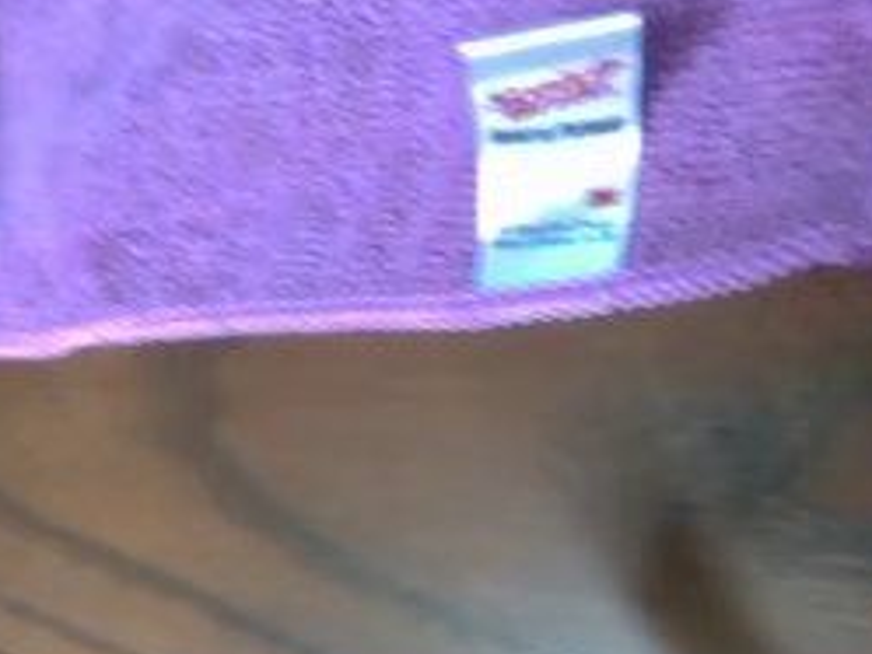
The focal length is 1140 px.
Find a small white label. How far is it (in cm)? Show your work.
Location: (551, 75)
Opposite edges: (549, 30), (568, 282)
Span in pixels = √((568 - 549)² + (282 - 30)²) = 253 px
Real span ≈ 3.1 cm
Distance from the camera = focal length · real span / span in pixels = 1140 · 3.1 / 253 = 14.0 cm
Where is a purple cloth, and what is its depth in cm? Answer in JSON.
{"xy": [61, 110], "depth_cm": 20.1}
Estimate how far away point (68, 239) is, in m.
0.19
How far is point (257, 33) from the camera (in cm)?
17.5
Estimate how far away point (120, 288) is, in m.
0.19
